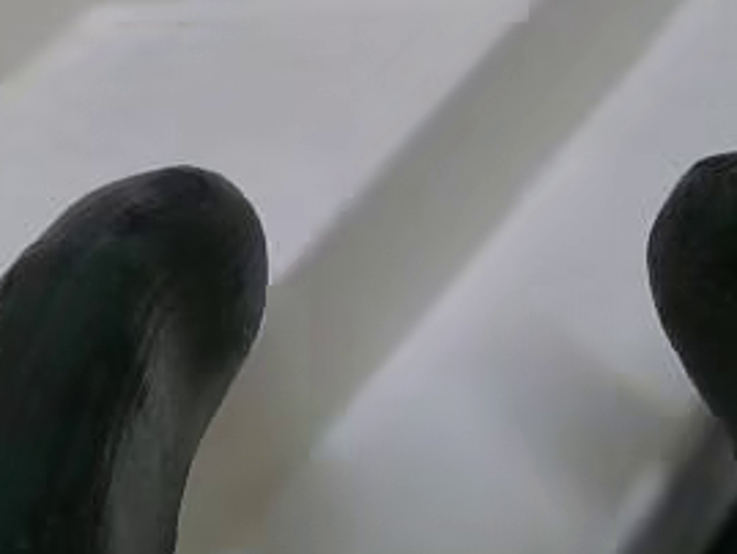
Prompt: I want to know how far pixel (338, 4) is from the camera. (in centimeters) Round it. Number only.
Response: 18

Prompt: What's the camera depth reading for pixel (519, 146), in centimeters? Round it. Number only.
Response: 14

Prompt: camera to pixel (639, 514) distance pls
(in centimeters) Round it. Number only.
Response: 11

Prompt: What is the distance between the camera and pixel (691, 294), in centimeters? Round it. Number only.
Response: 10

Prompt: what is the distance from camera to pixel (6, 124) minus the distance to pixel (464, 547)
(in centimeters) Round it. Number only.
Response: 7

Prompt: Could you tell me how far apart pixel (6, 124) and pixel (519, 146) really are, in centimeters? Round it. Number only.
Response: 9

